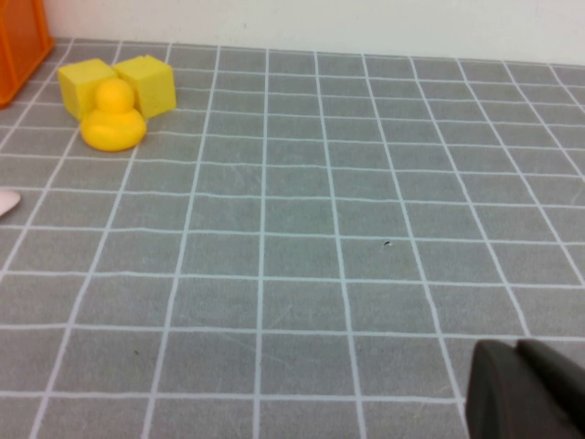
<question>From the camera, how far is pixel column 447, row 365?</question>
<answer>29.5 cm</answer>
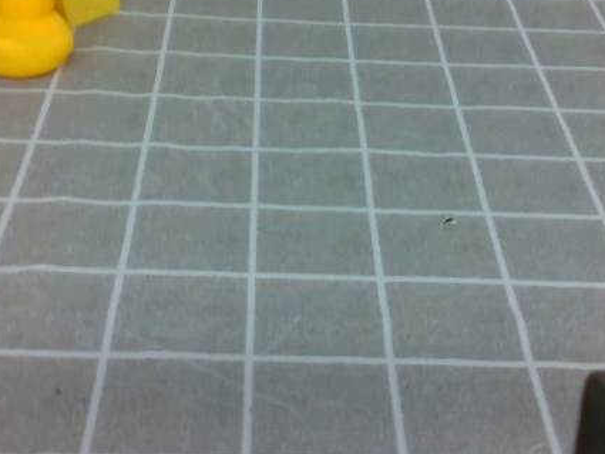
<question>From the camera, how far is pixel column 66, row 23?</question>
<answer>42.0 cm</answer>
